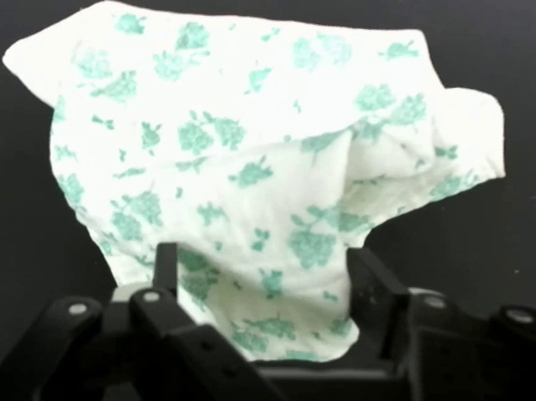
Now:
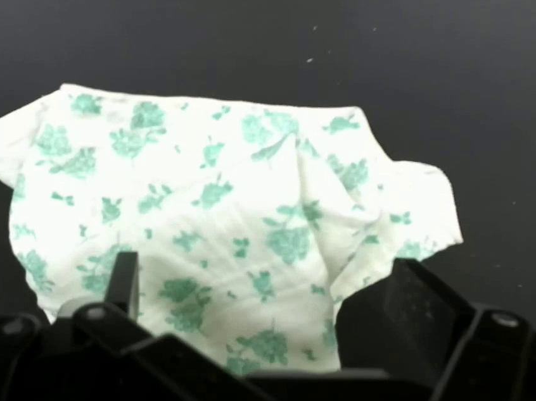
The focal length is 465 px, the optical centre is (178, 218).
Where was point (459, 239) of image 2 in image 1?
[501, 173]
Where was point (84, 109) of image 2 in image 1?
[127, 29]
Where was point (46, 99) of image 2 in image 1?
[87, 16]
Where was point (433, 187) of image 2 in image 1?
[485, 119]
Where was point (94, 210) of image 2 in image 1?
[134, 135]
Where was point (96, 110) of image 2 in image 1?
[140, 30]
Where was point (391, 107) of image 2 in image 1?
[454, 29]
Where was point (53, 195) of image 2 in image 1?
[93, 118]
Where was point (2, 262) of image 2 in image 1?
[42, 177]
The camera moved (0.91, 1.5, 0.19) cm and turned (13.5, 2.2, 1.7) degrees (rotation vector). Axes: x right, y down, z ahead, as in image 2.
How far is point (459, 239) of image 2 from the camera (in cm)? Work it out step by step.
Match in image 1: (501, 173)
Lens distortion: small
Without the rotation = (501, 173) rotated by (-13.5, -2.2, -1.7) degrees = (476, 274)
Disparity in y = 274 - 239 = 35 px
Pixels from centre = 274 - 218 = 56 px
Depth = (focal length * move down - pixels from centre * move ahead) / disparity = (465 * 1.5 - 56 * 0.19) / 35 = (697.5 - 10.64) / 35 = 686.86 / 35 = 19.6 cm
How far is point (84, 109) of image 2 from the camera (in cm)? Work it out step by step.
Match in image 1: (127, 29)
Lens distortion: small
Without the rotation = (127, 29) rotated by (-13.5, -2.2, -1.7) degrees = (109, 149)
Disparity in y = 149 - 109 = 40 px
Pixels from centre = 149 - 218 = -69 px
Depth = (focal length * move down - pixels from centre * move ahead) / disparity = (465 * 1.5 - (-69) * 0.19) / 40 = (697.5 - (-13.11)) / 40 = 710.61 / 40 = 17.8 cm
